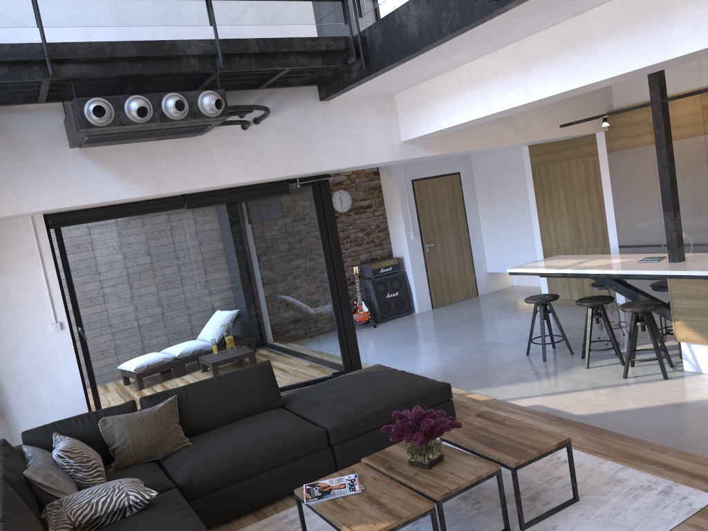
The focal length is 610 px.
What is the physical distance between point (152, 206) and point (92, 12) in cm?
174

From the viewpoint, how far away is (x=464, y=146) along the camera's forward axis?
6299 millimetres

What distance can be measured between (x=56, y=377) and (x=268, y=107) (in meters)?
2.79

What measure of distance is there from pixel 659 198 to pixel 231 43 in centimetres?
518

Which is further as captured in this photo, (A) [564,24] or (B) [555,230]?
(B) [555,230]

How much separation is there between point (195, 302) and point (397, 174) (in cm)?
472

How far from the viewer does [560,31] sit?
13.5 feet

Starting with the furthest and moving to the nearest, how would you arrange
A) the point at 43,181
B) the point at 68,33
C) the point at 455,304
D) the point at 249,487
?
1. the point at 455,304
2. the point at 68,33
3. the point at 43,181
4. the point at 249,487

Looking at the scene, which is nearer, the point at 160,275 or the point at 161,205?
the point at 161,205

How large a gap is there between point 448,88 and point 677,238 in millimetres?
2443

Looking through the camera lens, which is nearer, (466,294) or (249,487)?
(249,487)

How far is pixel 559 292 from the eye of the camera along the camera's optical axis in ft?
28.1

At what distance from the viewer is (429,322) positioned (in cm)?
907

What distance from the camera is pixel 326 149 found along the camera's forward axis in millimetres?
5514

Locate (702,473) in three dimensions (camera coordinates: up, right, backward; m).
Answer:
(-1.06, 1.85, -3.25)

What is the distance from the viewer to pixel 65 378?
191 inches

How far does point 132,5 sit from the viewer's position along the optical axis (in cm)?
397

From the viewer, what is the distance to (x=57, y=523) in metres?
2.96

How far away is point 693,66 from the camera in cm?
653

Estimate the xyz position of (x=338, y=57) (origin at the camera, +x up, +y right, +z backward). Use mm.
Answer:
(1698, -122, -4793)

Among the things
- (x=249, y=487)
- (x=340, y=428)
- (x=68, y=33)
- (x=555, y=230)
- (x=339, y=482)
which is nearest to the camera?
(x=339, y=482)

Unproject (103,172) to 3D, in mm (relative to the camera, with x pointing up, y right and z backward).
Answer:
(767, -1877, -4592)

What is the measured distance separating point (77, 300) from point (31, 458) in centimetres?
248
